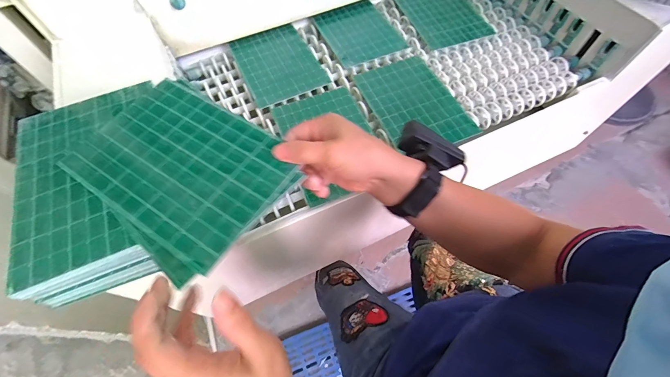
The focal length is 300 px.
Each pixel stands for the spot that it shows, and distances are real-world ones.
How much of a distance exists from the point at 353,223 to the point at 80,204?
0.51 m

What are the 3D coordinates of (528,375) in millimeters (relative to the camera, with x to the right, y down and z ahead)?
(144, 139, 222)

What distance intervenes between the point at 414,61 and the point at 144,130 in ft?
1.52

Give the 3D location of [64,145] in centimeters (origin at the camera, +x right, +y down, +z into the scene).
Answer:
(-27.6, -4.4, 30.6)

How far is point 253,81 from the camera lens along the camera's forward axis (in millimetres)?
555

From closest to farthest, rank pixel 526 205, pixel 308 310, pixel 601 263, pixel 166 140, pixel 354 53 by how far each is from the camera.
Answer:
pixel 601 263, pixel 166 140, pixel 354 53, pixel 308 310, pixel 526 205

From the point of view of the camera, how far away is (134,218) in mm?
261

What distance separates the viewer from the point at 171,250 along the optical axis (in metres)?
0.25

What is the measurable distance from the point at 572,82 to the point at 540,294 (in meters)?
0.47

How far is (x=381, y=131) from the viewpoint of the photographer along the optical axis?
19.44 inches

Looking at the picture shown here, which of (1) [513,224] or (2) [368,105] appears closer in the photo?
(1) [513,224]

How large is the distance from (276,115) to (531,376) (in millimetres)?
461

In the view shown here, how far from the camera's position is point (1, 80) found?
2.315 ft

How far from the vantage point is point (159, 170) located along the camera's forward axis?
0.932 feet

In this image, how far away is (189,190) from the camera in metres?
0.27

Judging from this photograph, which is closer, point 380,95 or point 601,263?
point 601,263

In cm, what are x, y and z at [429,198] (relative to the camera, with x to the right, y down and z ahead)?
(9.3, 1.0, 29.6)

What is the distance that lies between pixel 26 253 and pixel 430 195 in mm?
359

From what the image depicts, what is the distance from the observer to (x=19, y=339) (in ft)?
1.61

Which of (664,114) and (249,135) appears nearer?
(249,135)

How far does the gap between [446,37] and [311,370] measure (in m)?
1.15

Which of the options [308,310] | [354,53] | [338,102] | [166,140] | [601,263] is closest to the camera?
[601,263]

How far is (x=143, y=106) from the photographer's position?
1.067 feet
